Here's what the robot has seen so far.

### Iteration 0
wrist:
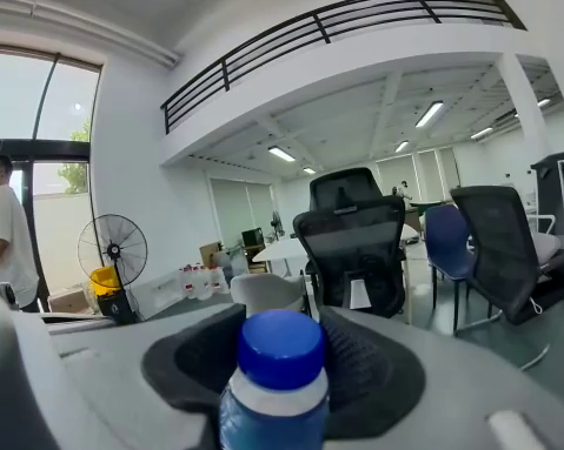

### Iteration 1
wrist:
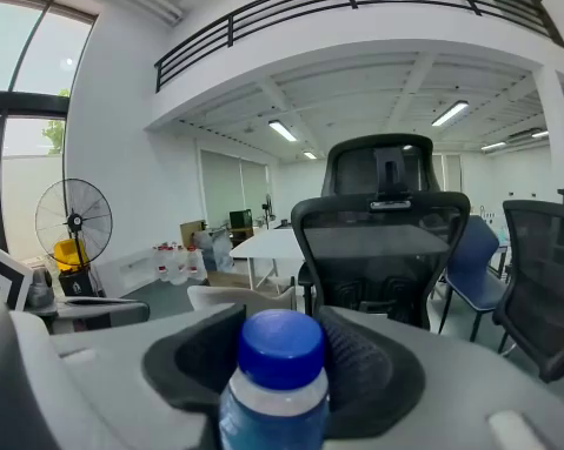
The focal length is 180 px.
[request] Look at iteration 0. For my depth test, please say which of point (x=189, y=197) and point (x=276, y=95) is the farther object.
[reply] point (x=189, y=197)
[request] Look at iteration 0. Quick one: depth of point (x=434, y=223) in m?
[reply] 1.17
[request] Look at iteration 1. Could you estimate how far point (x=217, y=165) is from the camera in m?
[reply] 3.87
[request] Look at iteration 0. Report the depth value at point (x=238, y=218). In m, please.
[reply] 4.72
